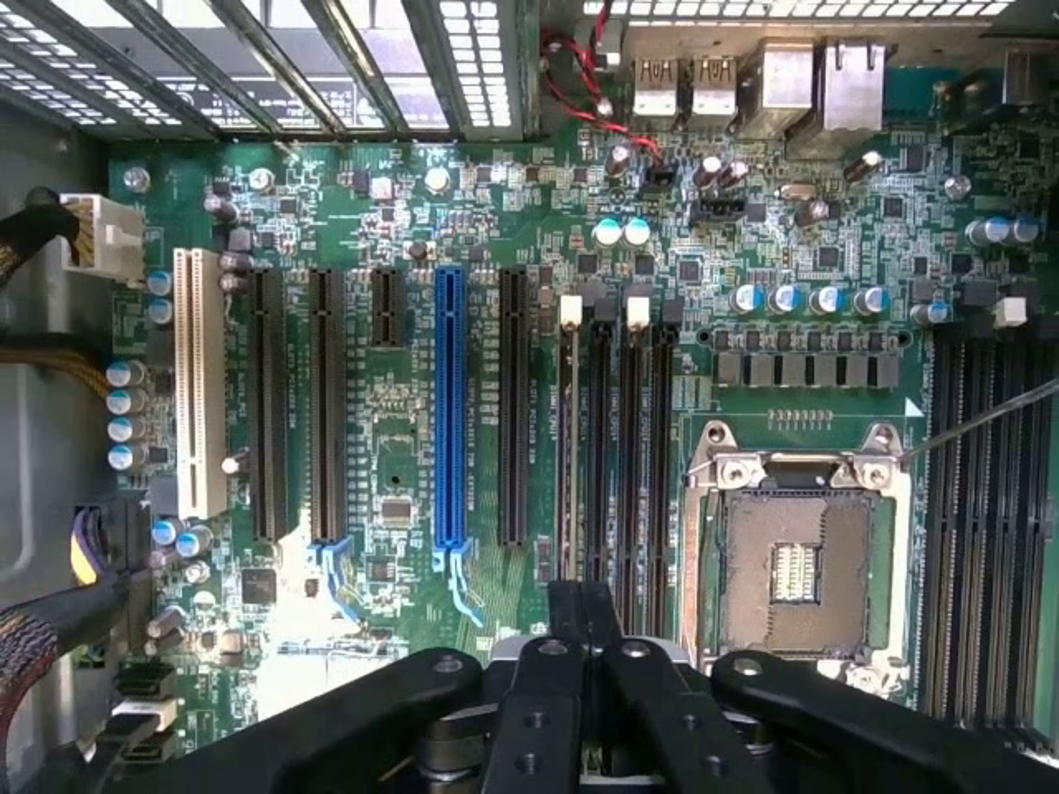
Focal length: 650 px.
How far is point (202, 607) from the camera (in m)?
0.223
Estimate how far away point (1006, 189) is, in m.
0.212
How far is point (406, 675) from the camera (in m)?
0.097
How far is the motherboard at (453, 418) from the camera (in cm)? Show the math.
True size ≈ 27.1 cm
Endpoints: (116, 440), (937, 388)
Size in pixels = √((937 − 116)² + (440 − 388)²) = 823 px
Depth = focal length × true size ÷ size in pixels = 650 × 27.1 ÷ 823 = 21.4 cm
